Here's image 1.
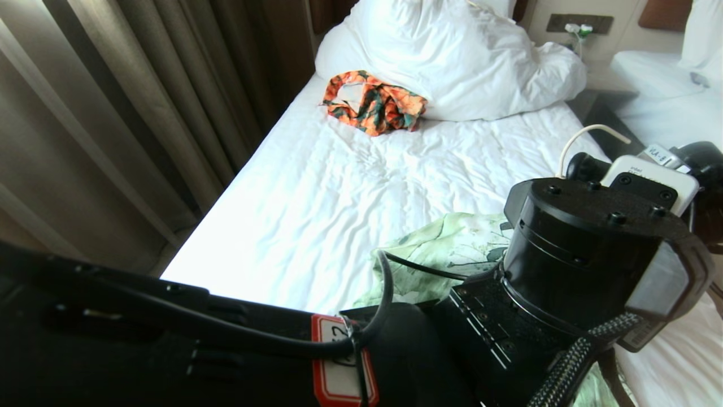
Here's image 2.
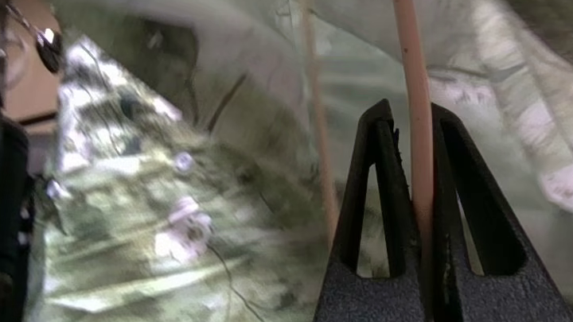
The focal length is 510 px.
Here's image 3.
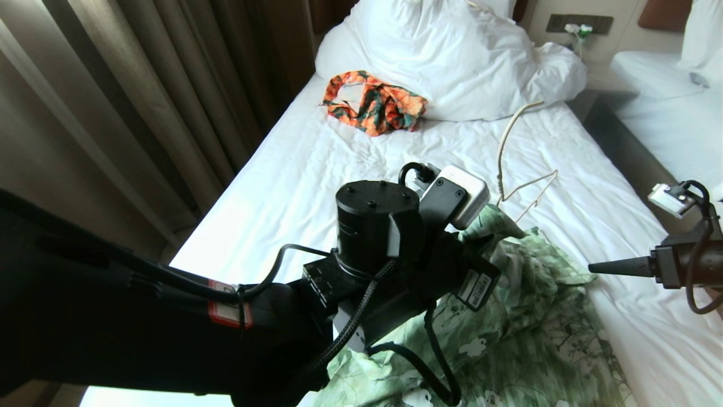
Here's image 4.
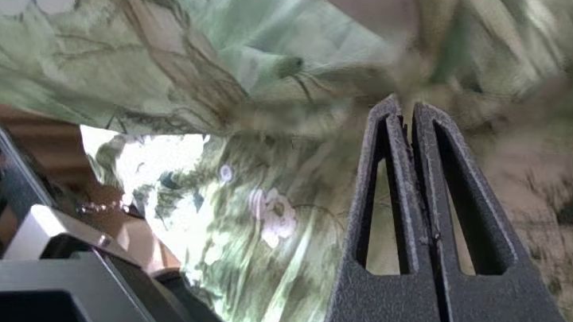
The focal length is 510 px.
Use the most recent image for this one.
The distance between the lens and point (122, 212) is 69.0 cm.
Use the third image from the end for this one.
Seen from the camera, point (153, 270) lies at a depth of 36.8 cm.
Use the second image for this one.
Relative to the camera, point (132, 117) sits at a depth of 42.3 cm.
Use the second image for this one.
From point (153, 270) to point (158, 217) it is 3.7 cm.
